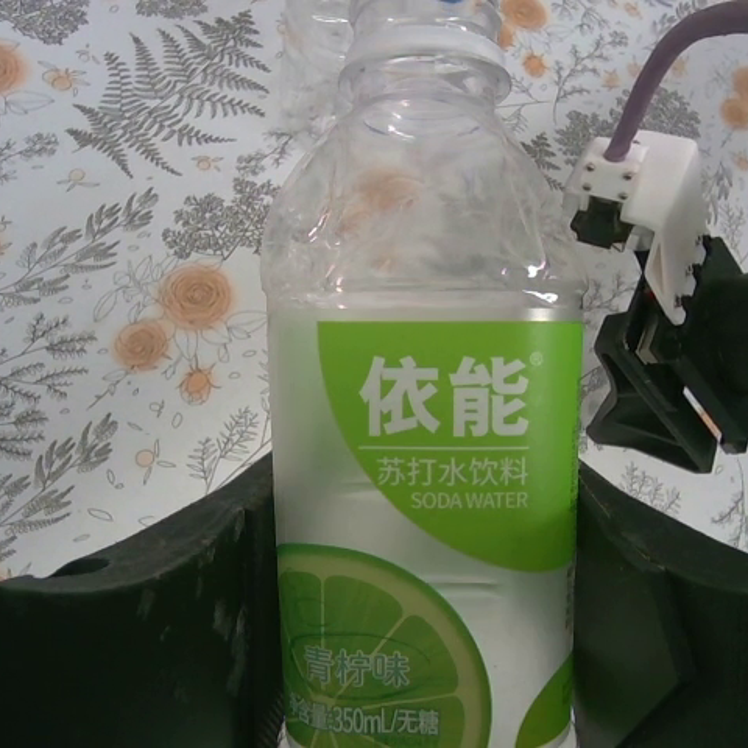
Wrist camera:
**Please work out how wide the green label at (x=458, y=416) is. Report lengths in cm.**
3.7 centimeters

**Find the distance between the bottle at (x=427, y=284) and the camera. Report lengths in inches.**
Close to 3.7 inches.

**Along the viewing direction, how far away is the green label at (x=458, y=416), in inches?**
3.6 inches or so.

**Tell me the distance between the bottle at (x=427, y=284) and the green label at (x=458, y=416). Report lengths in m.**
Around 0.021 meters.

